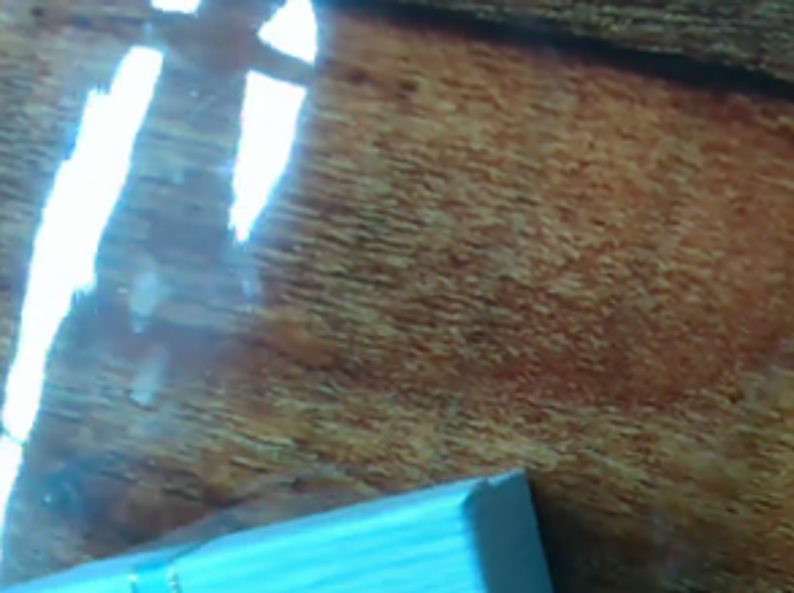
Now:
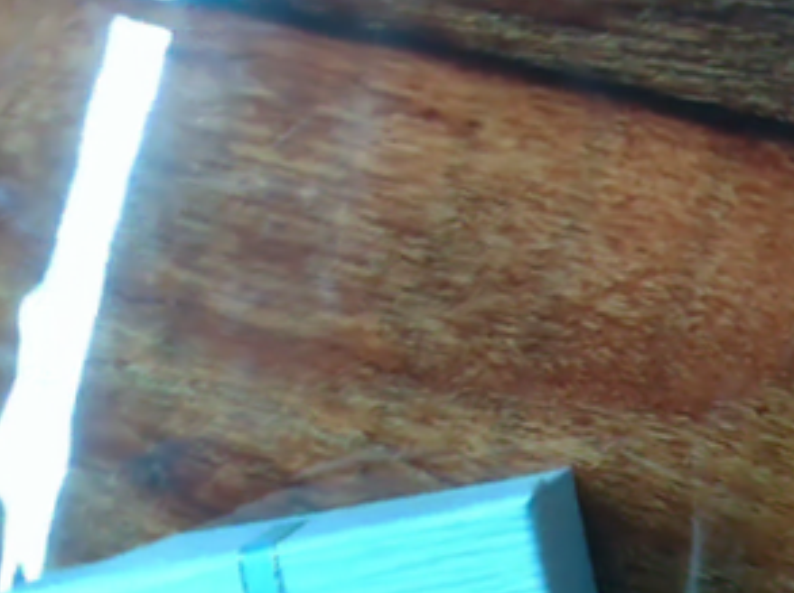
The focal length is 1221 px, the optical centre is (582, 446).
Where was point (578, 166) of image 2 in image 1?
[525, 130]
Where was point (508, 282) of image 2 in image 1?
[449, 264]
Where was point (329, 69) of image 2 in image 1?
[244, 32]
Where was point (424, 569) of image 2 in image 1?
[348, 585]
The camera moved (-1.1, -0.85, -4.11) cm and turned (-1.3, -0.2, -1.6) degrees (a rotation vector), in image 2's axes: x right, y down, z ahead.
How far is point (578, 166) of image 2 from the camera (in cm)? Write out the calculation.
Same point in image 1: (525, 130)
Lens distortion: small
With the camera's turn undone = (525, 130) rotated by (1.3, 0.2, 1.6) degrees = (538, 99)
Parallax in y = 99 - 166 = -67 px
Pixels from centre = 99 - 446 = -347 px
Depth = (focal length * move down - pixels from centre * move ahead) / parallax = (1221 * (-0.85) - (-347) * (-4.11)) / (-67) = (-1037.85 - 1426.17) / (-67) = -2464.02 / (-67) = 36.8 cm
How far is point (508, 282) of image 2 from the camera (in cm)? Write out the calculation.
Same point in image 1: (449, 264)
Lens distortion: small
With the camera's turn undone = (449, 264) rotated by (1.3, 0.2, 1.6) degrees = (458, 232)
Parallax in x = 458 - 508 = -50 px
Pixels from centre = 458 - 582 = -124 px
Depth = (focal length * move right - pixels from centre * move ahead) / parallax = (1221 * (-1.1) - (-124) * (-4.11)) / (-50) = (-1343.1 - 509.64) / (-50) = -1852.74 / (-50) = 37.1 cm
